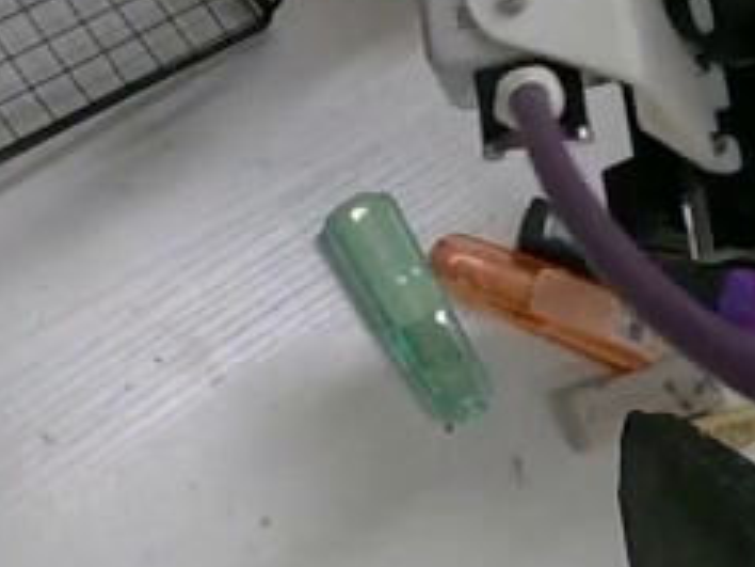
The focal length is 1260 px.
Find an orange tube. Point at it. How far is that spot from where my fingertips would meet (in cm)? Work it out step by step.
Where the fingertips would meet: at (289, 440), depth ≈ 14.9 cm
Orange tube: at (555, 302), depth ≈ 43.2 cm
Forward = object depth - fingertip depth = 43.2 - 14.9 = 28.3 cm
Right of the fingertips ≈ 8.0 cm
Down from the fingertips ≈ -1.7 cm
Straight-line distance = √(forward² + right² + down²) = √(28.3² + 8.0² + (-1.7)²) = 29.5 cm
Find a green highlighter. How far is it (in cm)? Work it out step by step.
Position in the image: (369, 238)
Opposite edges: (347, 203), (465, 420)
Size in the image = √((465 - 347)² + (420 - 203)²) = 247 px
Actual size ≈ 8.3 cm
Distance from the camera = focal length · actual size / size in the image = 1260 · 8.3 / 247 = 42.3 cm
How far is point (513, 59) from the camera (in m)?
0.261
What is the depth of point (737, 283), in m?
0.442
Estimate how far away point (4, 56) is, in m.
0.435
